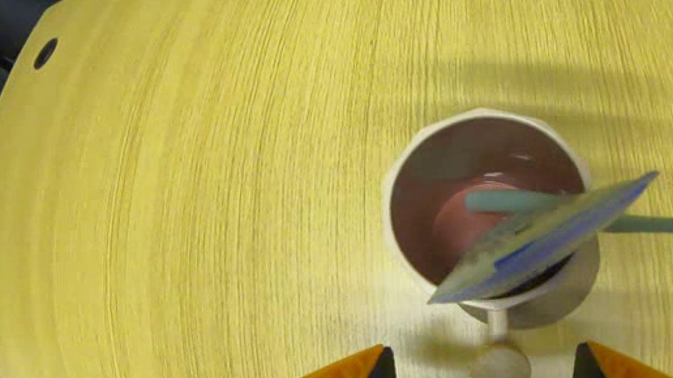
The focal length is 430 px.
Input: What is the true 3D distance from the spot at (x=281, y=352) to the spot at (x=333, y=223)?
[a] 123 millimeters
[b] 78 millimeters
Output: a
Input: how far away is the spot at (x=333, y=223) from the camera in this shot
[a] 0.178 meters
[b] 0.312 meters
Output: b
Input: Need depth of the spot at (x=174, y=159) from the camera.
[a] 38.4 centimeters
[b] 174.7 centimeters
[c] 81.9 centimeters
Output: a
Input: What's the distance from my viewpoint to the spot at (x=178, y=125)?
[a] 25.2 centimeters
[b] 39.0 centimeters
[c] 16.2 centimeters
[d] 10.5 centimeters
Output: b
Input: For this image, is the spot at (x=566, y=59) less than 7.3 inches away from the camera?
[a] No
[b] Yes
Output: a
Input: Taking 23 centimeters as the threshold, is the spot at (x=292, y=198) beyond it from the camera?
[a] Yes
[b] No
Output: a
